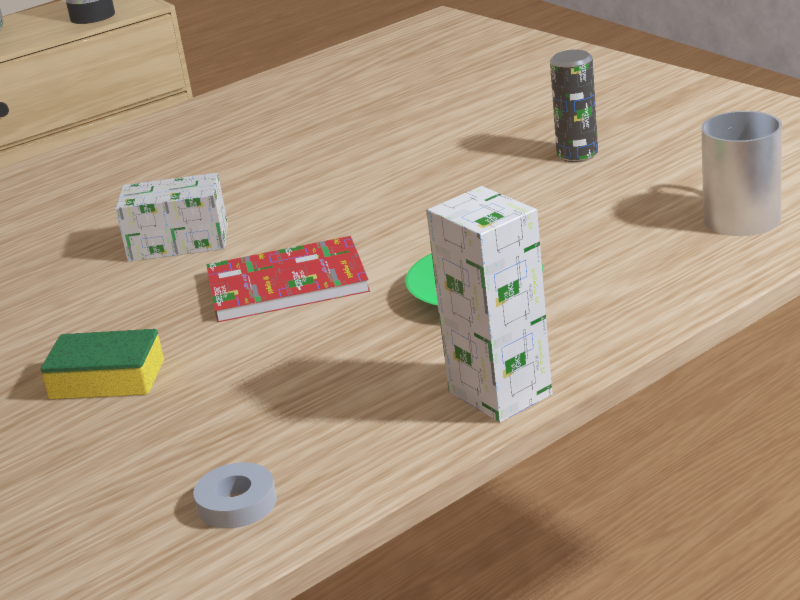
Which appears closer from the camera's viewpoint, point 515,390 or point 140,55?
point 515,390

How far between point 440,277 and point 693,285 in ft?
1.096

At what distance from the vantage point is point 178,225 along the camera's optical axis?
171.0cm

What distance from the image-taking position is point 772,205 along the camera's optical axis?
158.9 centimetres

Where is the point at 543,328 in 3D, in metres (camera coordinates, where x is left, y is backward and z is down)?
(-0.133, -1.327, 0.026)

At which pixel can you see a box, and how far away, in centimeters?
(172, 217), 170.4 centimeters

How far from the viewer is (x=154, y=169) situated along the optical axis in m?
1.975

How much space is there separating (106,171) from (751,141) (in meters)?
0.902

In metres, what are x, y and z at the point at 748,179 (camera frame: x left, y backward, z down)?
(-0.379, -1.564, -0.131)

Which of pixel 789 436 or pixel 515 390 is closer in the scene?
pixel 515 390

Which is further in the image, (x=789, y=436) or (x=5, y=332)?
(x=789, y=436)

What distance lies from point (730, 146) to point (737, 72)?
115.62 inches

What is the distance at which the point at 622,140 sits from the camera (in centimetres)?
186.9

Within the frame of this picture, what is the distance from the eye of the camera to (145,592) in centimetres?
118.2

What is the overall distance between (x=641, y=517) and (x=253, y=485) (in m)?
1.428

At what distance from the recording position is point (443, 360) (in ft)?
4.738

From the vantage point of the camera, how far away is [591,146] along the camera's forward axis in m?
1.817

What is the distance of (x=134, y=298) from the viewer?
1.644 meters

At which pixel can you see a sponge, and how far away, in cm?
[102, 364], 144.2 cm
